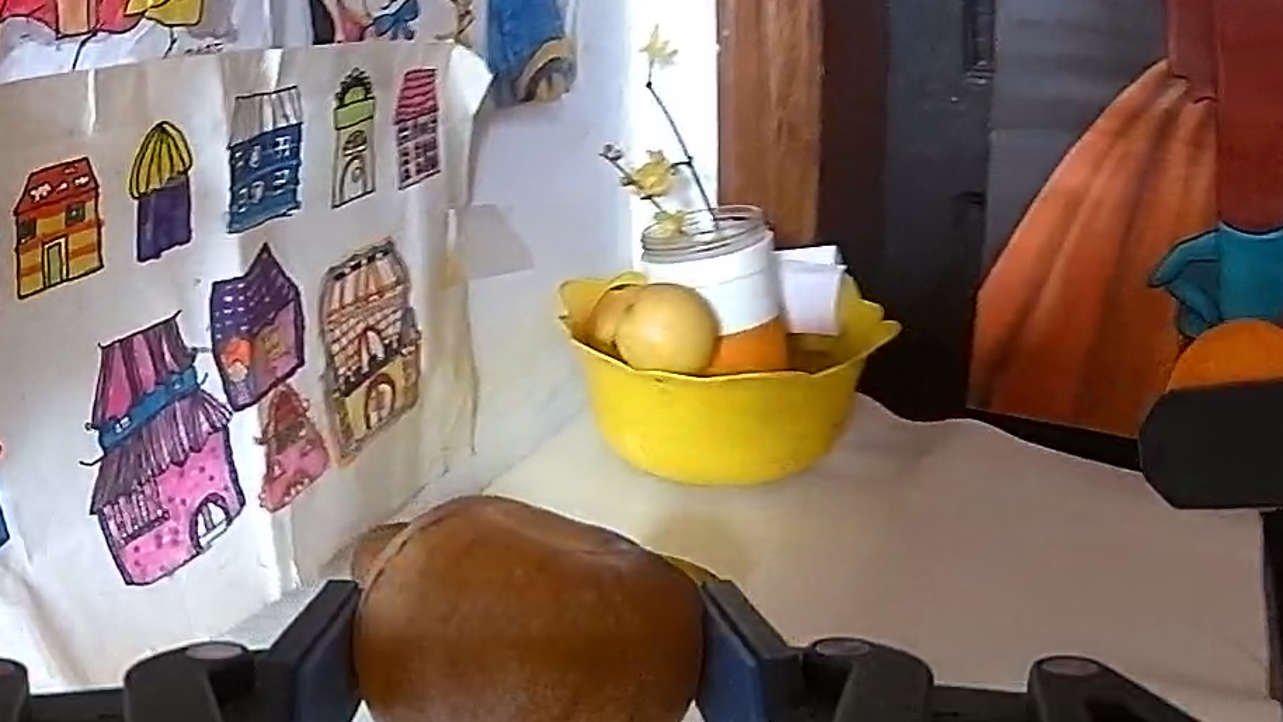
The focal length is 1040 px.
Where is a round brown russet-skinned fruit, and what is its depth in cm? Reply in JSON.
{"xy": [528, 655], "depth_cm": 12.4}
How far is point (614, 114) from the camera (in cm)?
72.2
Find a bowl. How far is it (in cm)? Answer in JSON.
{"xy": [730, 427], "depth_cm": 60.6}
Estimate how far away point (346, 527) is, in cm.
54.0
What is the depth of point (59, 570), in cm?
39.5
